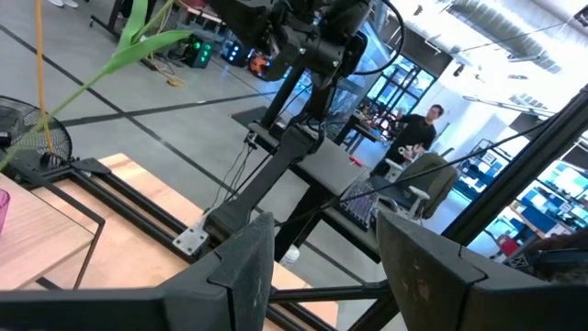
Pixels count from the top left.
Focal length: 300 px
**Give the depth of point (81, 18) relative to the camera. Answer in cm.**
approx. 387.5 cm

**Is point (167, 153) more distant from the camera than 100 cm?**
yes

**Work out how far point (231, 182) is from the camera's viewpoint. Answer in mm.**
approx. 2754 mm

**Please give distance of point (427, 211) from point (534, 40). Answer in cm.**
approx. 280.7 cm

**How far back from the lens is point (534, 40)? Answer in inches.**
approx. 151.1 in

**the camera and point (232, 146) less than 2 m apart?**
no

